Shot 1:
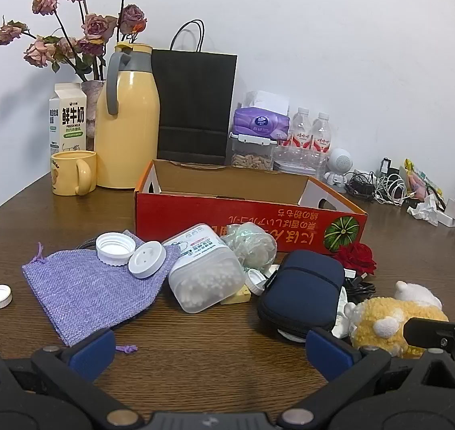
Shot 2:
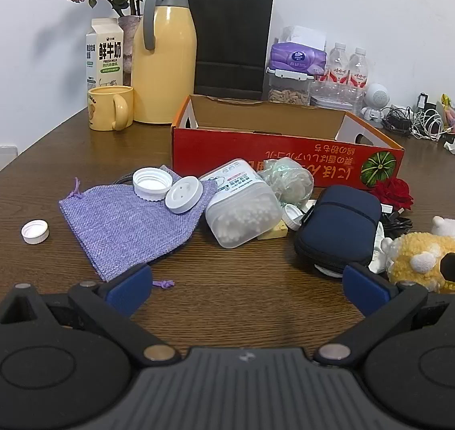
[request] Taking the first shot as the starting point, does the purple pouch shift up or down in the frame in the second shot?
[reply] up
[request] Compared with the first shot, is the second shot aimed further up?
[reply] no
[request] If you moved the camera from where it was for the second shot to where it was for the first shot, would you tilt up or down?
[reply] up
